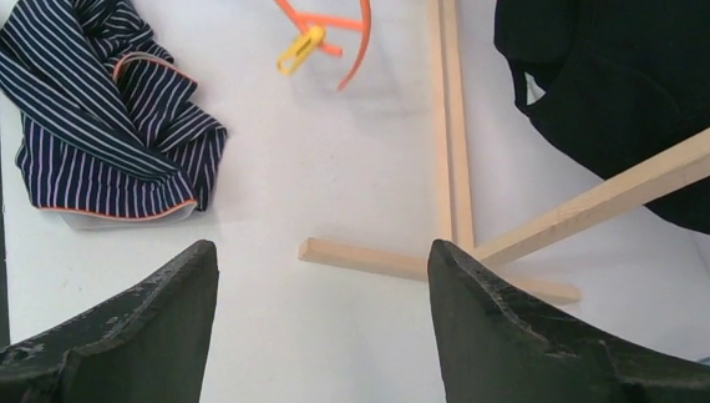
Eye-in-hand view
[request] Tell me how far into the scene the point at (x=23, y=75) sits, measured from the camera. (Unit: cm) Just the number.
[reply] 35.8
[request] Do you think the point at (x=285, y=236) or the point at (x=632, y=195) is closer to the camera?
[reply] point at (x=632, y=195)
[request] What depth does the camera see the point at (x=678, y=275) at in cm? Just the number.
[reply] 61.9
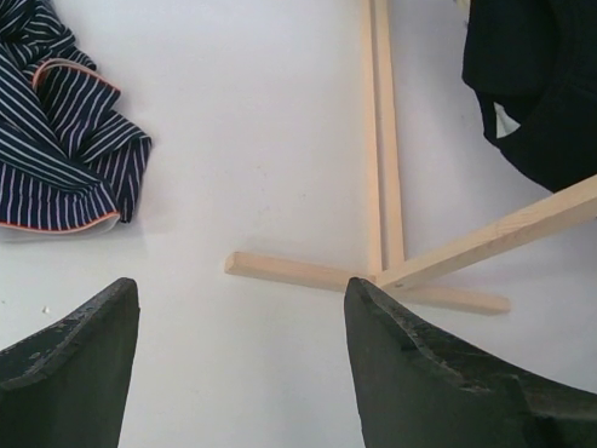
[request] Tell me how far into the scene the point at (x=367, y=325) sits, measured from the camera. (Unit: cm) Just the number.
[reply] 12.4
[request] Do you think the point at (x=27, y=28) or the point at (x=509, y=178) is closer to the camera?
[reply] point at (x=27, y=28)
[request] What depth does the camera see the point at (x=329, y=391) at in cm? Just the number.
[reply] 41.9
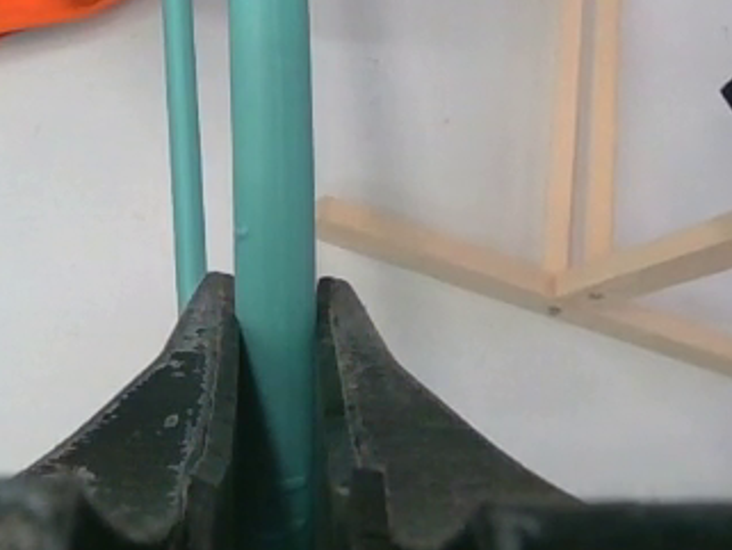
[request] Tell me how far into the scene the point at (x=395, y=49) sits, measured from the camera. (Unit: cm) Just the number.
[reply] 49.9
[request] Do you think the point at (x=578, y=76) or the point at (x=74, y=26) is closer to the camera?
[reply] point at (x=74, y=26)
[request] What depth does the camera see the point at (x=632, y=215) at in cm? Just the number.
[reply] 55.0
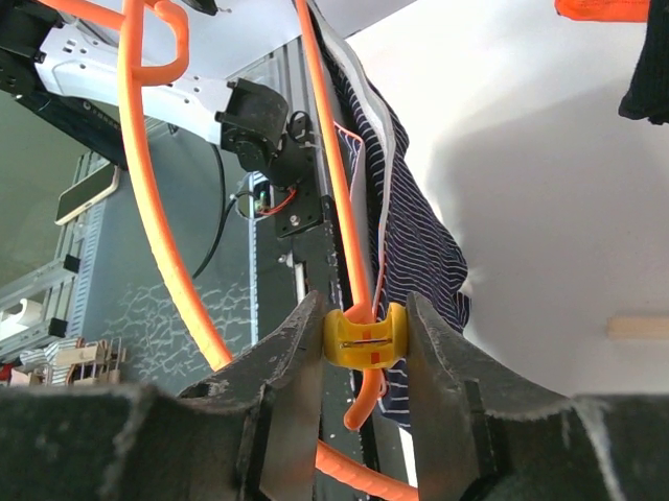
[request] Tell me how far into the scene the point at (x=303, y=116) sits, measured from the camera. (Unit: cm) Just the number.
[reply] 66.8
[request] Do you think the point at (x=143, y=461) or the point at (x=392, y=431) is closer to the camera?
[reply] point at (x=143, y=461)
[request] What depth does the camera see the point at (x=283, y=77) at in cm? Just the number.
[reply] 77.0
